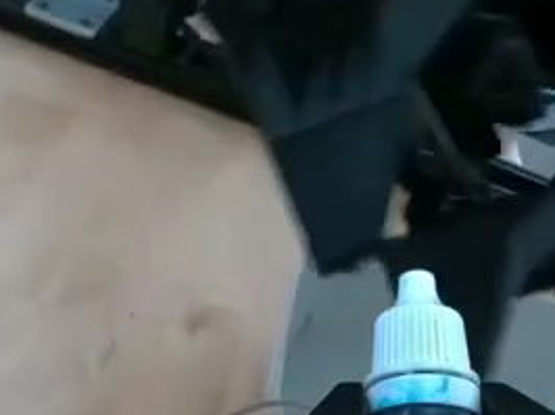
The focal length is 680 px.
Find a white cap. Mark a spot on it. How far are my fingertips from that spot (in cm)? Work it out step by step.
Where the fingertips would meet: pixel (418, 406), depth ≈ 11.0 cm
White cap: pixel (418, 330), depth ≈ 10.6 cm
Ahead = object depth − fingertip depth = 10.6 − 11.0 = -0.4 cm
Right of the fingertips ≈ 0.0 cm
Down from the fingertips ≈ -1.2 cm
Straight-line distance = √(ahead² + right² + down²) = √((-0.4)² + 0.0² + (-1.2)²) = 1.3 cm
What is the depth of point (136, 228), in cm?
39.7
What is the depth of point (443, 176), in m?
0.207
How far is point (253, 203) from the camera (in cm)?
45.9
